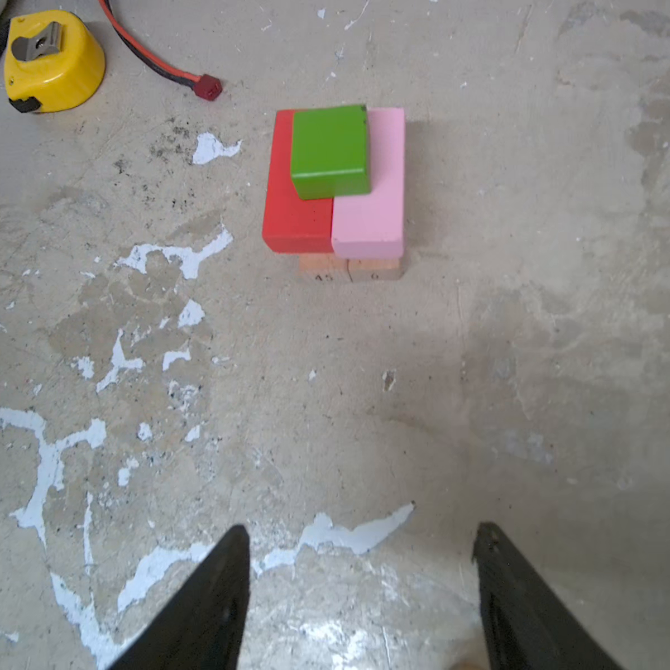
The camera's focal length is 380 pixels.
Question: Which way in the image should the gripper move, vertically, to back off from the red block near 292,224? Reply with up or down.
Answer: down

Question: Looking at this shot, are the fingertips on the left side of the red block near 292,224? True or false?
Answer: false

